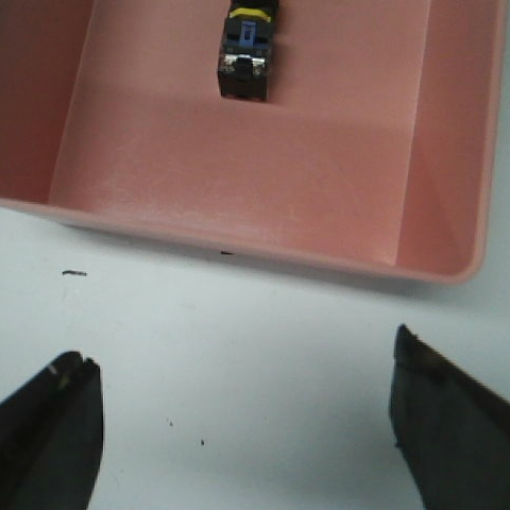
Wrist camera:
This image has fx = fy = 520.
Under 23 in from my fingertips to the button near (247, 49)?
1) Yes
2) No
1)
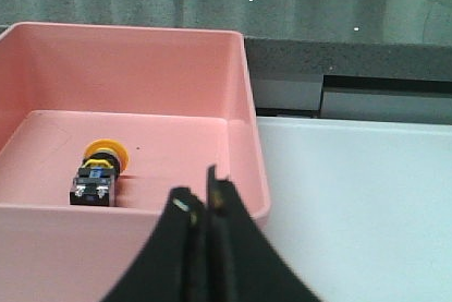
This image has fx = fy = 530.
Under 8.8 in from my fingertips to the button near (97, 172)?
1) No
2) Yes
1)
